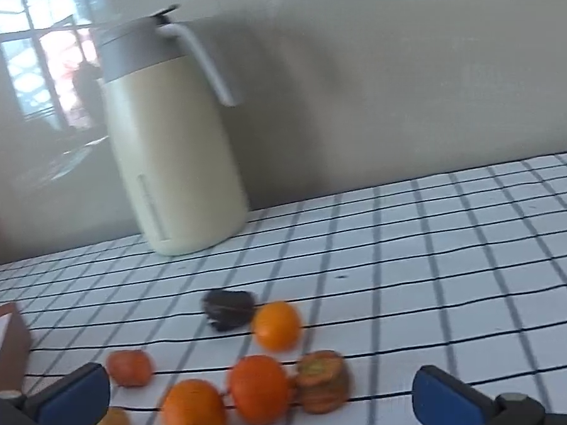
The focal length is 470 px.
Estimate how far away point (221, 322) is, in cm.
35.7
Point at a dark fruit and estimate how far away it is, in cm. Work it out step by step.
Pixel: (228, 309)
Endpoints: (229, 289), (229, 332)
Size in the image = 332 - 289 = 43 px
Physical size: about 3.3 cm
Distance from the camera = focal length * physical size / size in the image = 470 * 3.3 / 43 = 36.1 cm
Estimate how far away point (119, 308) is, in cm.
46.1
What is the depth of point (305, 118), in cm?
57.7
